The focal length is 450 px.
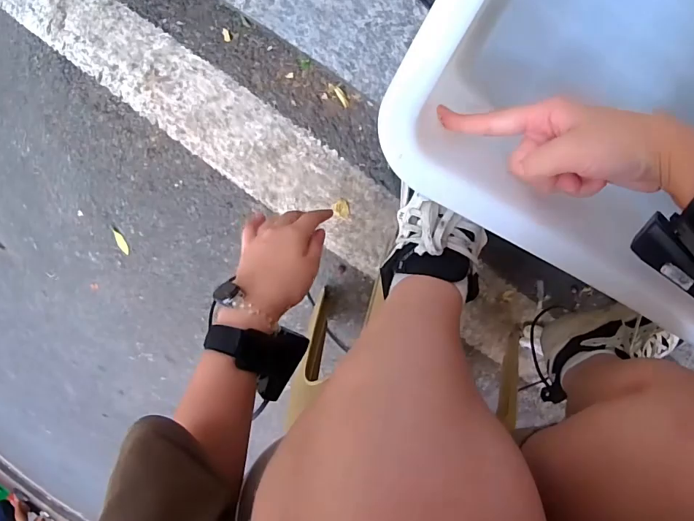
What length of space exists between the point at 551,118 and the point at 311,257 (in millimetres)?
260

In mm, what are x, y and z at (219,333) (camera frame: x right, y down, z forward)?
(-109, 61, 367)

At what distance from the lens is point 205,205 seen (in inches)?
29.43

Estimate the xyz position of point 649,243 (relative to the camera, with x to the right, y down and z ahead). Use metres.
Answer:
(0.192, -0.010, 0.239)

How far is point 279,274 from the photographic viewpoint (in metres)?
0.40

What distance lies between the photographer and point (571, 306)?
0.69 meters

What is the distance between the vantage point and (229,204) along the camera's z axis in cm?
73.7

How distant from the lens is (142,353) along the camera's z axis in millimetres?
1089

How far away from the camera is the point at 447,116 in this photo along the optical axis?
28.5 cm

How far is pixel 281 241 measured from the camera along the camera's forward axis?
1.392 feet

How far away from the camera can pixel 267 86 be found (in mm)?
597

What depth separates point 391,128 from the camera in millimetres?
248

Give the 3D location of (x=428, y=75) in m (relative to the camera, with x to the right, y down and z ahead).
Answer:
(0.042, -0.100, 0.225)
